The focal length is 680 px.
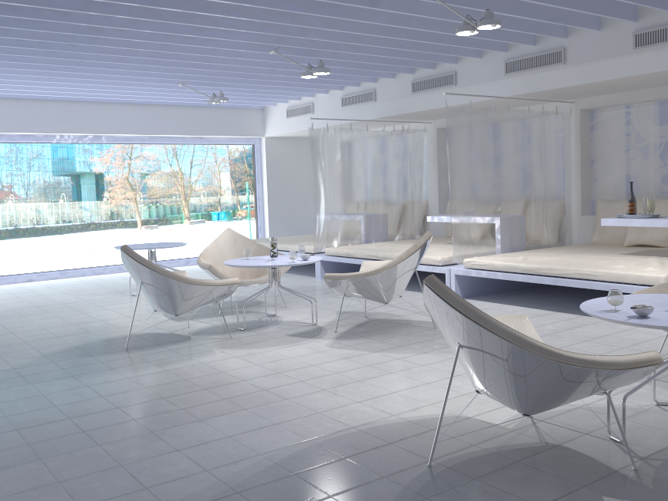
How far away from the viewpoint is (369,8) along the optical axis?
16.7 ft

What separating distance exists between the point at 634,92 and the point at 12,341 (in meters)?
6.36

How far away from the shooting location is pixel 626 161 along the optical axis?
7441 millimetres

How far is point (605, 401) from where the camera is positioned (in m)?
3.44

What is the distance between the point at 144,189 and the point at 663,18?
8541 mm

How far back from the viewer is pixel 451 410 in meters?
3.38

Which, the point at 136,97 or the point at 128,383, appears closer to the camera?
the point at 128,383

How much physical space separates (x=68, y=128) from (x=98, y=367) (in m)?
5.75

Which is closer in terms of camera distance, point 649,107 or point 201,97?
point 649,107

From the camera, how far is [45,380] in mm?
4149

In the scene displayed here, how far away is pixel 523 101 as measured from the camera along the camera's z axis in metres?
7.65

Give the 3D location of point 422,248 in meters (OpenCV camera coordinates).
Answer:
(0.67, -0.01, 5.19)

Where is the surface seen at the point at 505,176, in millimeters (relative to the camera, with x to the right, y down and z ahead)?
(1748, -763, 7003)

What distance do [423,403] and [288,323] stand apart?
235 cm

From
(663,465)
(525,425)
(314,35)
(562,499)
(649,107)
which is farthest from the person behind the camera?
(649,107)

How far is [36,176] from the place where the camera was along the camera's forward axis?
34.9ft

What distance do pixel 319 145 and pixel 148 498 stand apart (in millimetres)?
6224

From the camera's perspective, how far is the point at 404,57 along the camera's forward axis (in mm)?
7169

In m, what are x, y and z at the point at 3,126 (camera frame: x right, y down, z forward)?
(-4.31, -1.62, 8.70)

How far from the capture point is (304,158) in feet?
37.9

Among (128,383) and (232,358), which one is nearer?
(128,383)

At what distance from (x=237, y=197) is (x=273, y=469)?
10391mm

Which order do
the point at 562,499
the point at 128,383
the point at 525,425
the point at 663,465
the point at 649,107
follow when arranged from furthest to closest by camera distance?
1. the point at 649,107
2. the point at 128,383
3. the point at 525,425
4. the point at 663,465
5. the point at 562,499
